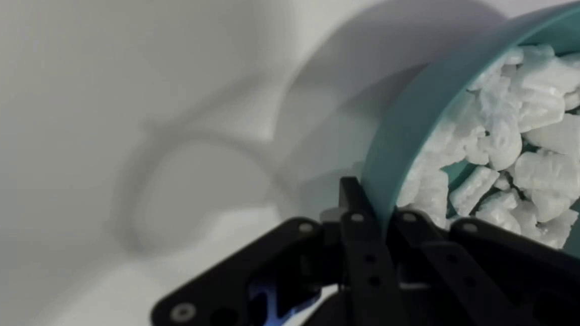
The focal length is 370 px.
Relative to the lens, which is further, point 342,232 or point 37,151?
point 37,151

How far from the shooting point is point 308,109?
18.8 centimetres

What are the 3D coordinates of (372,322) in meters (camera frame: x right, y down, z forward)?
(0.016, 0.032, 0.073)

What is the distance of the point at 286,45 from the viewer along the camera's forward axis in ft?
0.575

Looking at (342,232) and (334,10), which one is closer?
(342,232)

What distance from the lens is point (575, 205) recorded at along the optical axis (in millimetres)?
212

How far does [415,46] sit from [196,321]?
6.65 inches

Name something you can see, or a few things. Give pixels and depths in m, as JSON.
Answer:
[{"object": "green bowl", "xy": [421, 116], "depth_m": 0.120}]

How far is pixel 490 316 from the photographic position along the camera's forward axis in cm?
7.5

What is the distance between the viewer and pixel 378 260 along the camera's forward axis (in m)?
0.097

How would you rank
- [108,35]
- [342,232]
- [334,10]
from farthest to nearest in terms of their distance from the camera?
[334,10] > [108,35] > [342,232]

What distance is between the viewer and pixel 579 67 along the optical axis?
6.44 inches

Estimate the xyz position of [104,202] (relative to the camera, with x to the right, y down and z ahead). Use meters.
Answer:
(-0.088, 0.019, 0.176)

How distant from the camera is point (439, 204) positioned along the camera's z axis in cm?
17.2

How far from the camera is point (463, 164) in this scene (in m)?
0.192

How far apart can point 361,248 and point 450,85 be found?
0.059 metres

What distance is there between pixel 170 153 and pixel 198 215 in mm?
35

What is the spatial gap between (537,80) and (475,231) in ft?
0.293
